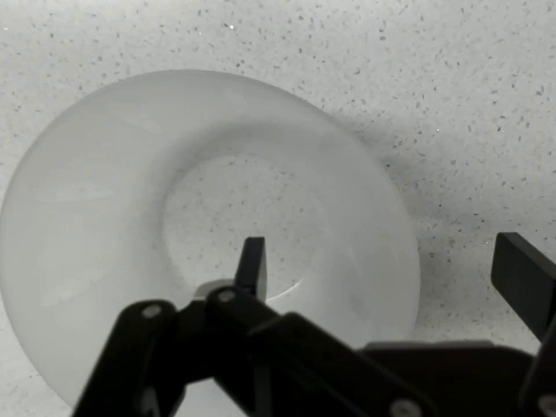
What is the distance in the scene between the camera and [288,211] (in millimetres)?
279

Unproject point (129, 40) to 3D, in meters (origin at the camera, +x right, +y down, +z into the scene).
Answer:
(-0.090, -0.102, 0.261)

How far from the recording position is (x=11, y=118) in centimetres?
28.2

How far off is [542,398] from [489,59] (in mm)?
227

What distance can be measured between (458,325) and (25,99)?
0.324 m

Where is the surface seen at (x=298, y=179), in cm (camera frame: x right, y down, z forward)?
(1.4, -1.9, 27.3)

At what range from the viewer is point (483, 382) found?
0.081 metres

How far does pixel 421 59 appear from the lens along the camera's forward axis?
0.247 m

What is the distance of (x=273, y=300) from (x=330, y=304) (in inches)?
1.57

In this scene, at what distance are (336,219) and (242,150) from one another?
76 millimetres

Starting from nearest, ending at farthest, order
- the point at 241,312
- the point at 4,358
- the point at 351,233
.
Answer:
the point at 241,312, the point at 351,233, the point at 4,358

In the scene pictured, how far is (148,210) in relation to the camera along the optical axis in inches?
11.35

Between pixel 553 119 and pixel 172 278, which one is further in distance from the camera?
pixel 172 278

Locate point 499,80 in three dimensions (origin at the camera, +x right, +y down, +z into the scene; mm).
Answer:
(133, -77, 245)

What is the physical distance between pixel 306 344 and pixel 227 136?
7.79 inches

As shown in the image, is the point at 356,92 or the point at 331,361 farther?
the point at 356,92

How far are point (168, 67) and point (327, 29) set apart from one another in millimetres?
100

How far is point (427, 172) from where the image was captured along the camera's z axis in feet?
0.867

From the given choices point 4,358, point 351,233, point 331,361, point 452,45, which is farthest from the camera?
point 4,358

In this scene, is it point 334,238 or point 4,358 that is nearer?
point 334,238

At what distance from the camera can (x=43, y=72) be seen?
27.2 centimetres

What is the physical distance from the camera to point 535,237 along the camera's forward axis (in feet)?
0.880

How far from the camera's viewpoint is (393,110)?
0.841 ft
